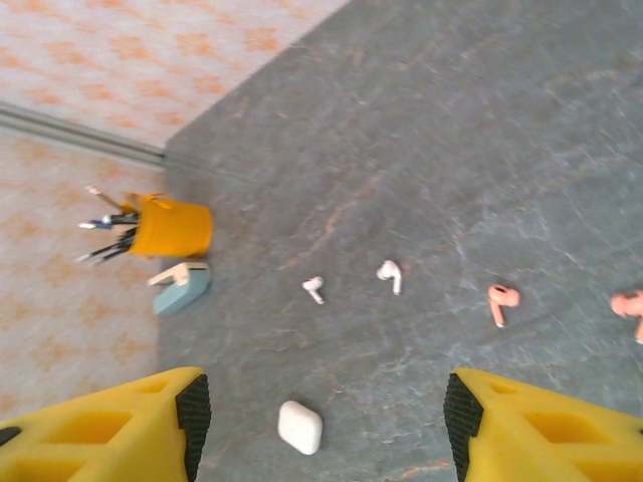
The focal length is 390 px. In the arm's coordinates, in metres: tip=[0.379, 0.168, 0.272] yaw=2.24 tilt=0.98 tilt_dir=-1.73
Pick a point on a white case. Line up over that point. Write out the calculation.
White case: at (299, 427)
Going straight down, the gripper lands at: (587, 341)
Gap right in the picture ~ -0.273 m
Gap up in the picture ~ -0.099 m
Picture right, in the arm's axes = (cos(yaw), sin(yaw)) = (cos(2.24), sin(2.24)) = (-0.620, 0.784)
Picture up, in the arm's axes = (-sin(yaw), cos(yaw)) = (-0.784, -0.620)
Move = gap right * picture right + gap up * picture up = -0.273 * (-0.620, 0.784) + (-0.099) * (-0.784, -0.620) = (0.247, -0.153) m
Target = tip + move = (0.379, 0.168) + (0.247, -0.153) = (0.626, 0.015) m
Length of the move = sqrt(0.247**2 + (-0.153)**2) = 0.291 m
Lined up before the move (within 0.02 m)? 0.291 >= 0.02, so no
